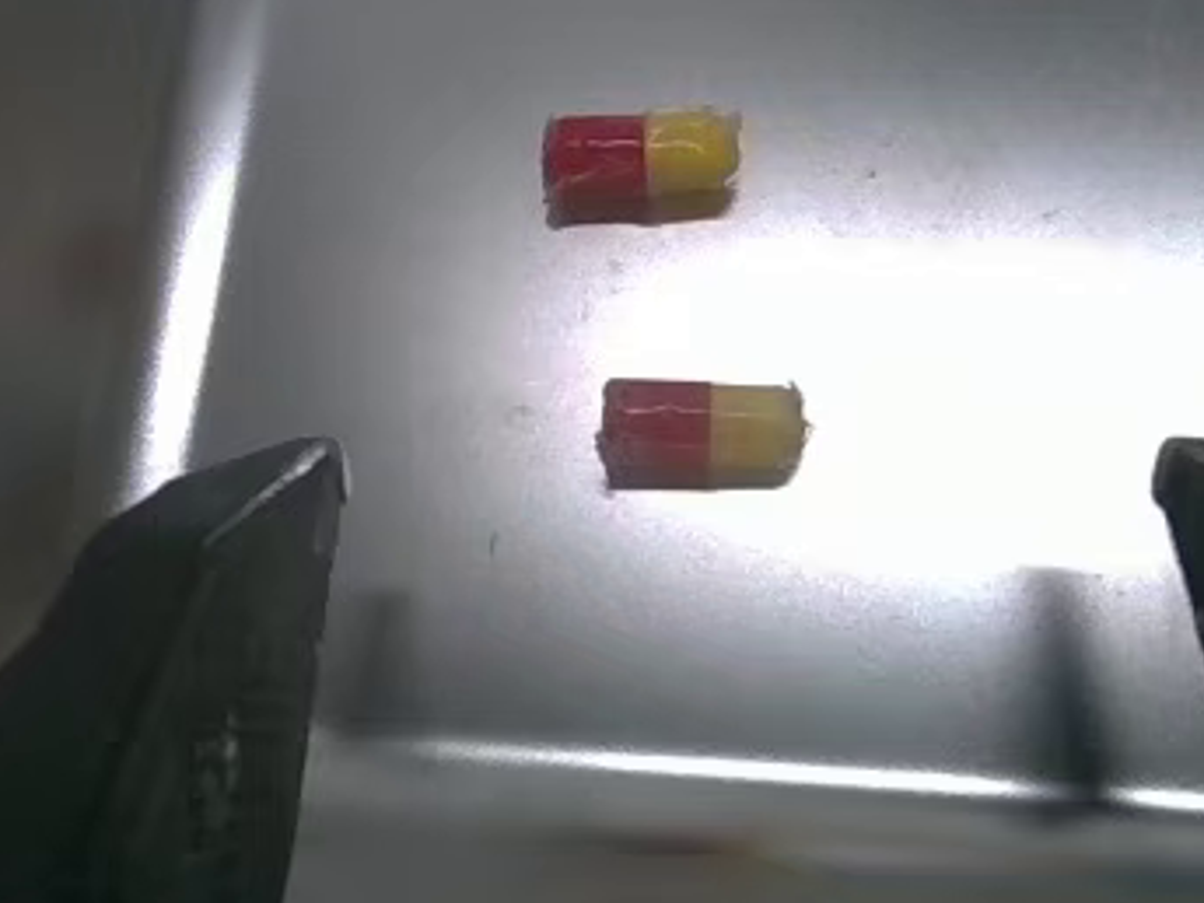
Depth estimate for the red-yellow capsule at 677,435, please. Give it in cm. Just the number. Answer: 12.6
